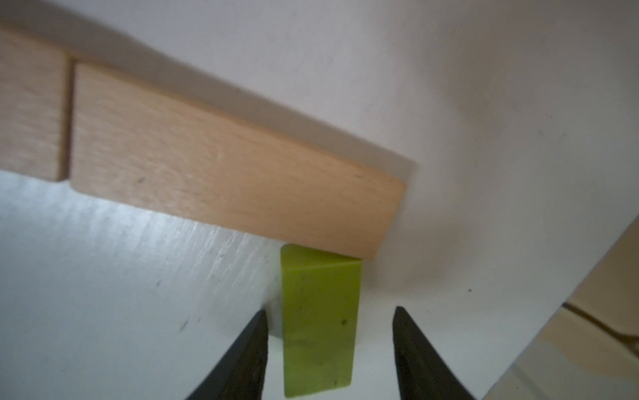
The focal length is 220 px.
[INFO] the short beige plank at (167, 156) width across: 3cm
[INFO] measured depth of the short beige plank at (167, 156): 6cm
